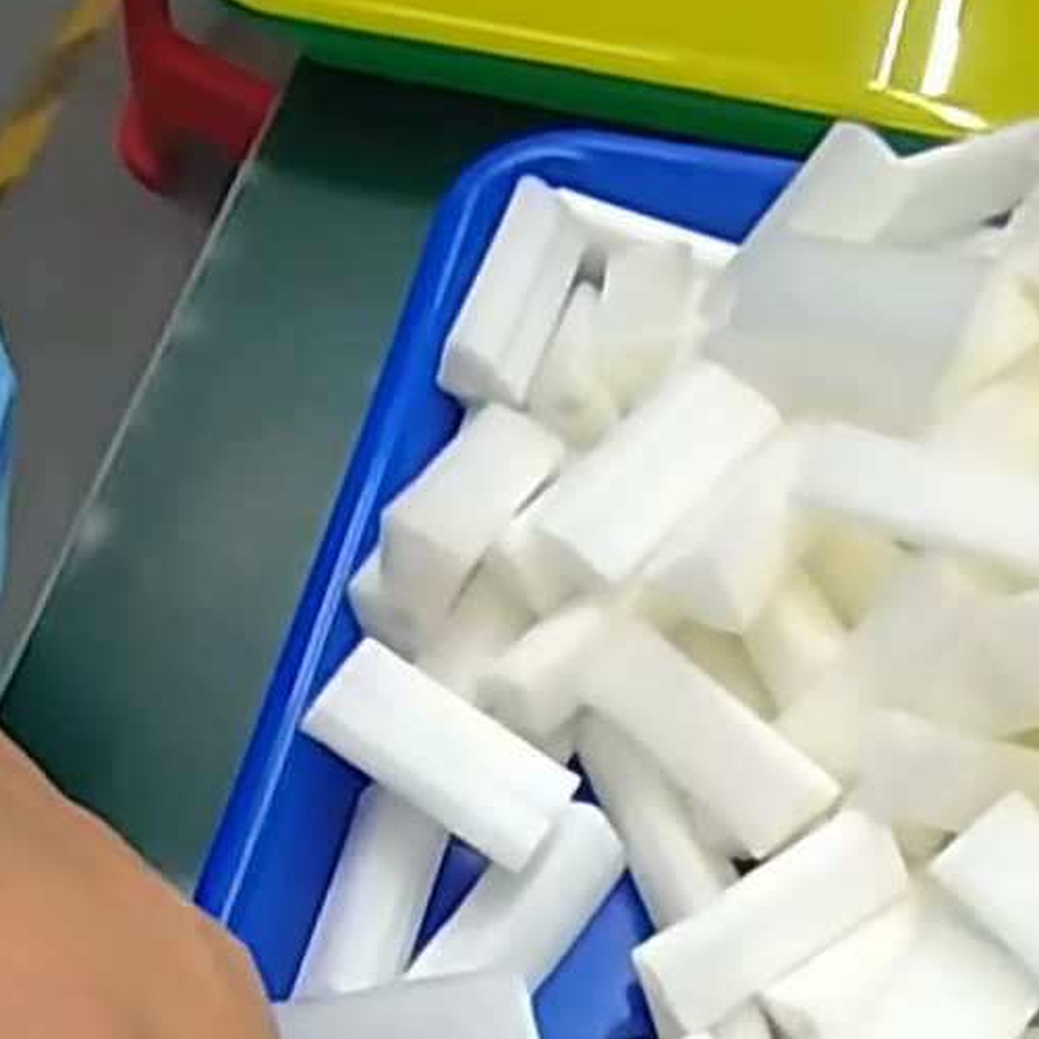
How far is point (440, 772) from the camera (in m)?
0.28
